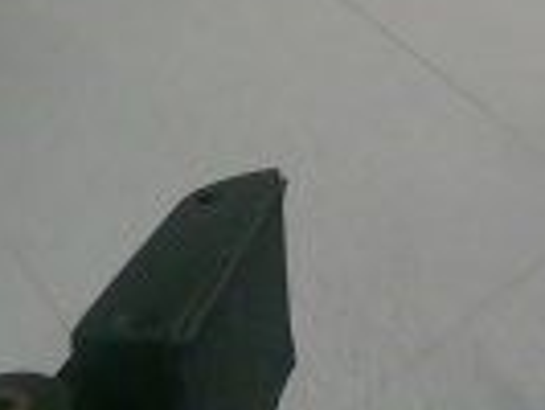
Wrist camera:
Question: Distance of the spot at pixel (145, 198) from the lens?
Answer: 18.4 cm

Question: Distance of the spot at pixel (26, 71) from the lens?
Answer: 21.2 cm

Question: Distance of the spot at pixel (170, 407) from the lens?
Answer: 7.2 cm

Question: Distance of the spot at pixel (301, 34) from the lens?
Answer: 20.9 cm

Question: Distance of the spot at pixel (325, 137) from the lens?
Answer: 18.7 cm

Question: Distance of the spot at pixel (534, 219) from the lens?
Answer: 16.6 cm

